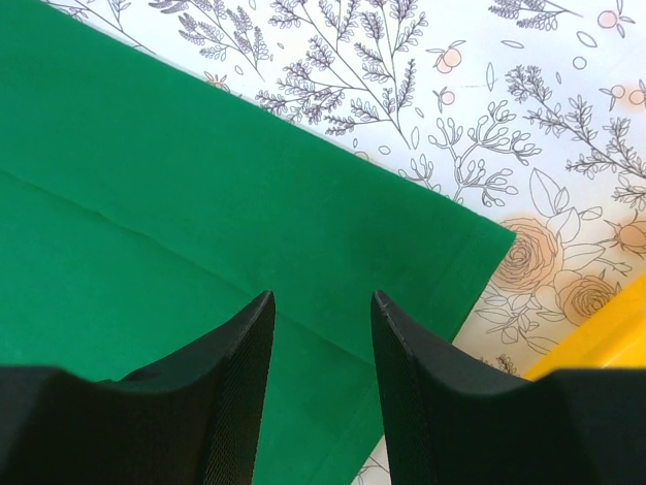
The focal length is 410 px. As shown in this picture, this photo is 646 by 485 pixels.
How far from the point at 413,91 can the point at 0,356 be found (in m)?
0.310

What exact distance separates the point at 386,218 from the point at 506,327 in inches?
3.33

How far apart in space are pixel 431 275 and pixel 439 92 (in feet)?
0.311

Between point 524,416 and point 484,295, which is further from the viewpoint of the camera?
point 484,295

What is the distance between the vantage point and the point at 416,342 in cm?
9.5

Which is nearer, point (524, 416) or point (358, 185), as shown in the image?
point (524, 416)

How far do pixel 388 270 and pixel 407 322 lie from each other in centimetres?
10.7

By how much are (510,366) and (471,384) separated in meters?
0.166

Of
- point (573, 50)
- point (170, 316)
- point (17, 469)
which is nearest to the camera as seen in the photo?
point (17, 469)

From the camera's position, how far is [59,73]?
0.247 m

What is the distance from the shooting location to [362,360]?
22.1 centimetres

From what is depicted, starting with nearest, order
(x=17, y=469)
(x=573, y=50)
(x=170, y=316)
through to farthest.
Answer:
1. (x=17, y=469)
2. (x=573, y=50)
3. (x=170, y=316)

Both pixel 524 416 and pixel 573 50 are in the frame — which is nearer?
pixel 524 416

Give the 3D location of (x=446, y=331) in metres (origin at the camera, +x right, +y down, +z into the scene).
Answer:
(0.065, 0.047, 0.211)

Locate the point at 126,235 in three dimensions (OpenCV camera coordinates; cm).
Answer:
(-11.9, -0.4, 24.5)

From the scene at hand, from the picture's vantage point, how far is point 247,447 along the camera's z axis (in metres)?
0.099

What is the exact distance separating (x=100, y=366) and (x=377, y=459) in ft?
0.588

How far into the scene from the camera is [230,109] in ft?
0.749

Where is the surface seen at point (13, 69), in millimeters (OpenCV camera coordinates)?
(-193, -108, 253)

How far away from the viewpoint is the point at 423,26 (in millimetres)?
210

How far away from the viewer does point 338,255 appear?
0.724ft

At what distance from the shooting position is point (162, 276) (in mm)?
242

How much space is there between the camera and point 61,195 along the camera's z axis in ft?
0.829
